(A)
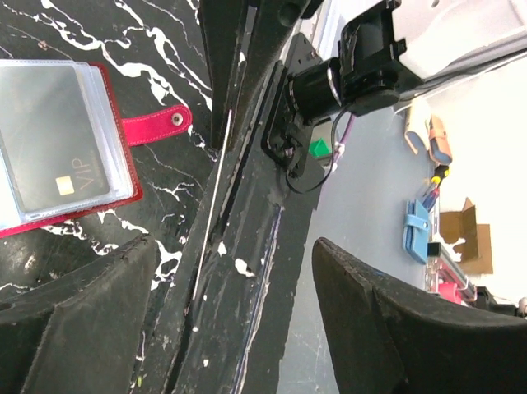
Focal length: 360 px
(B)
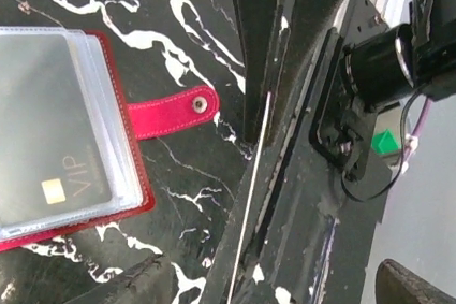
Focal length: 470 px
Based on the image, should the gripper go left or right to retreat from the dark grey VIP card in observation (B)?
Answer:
right
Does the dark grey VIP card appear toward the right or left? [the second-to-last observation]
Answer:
left
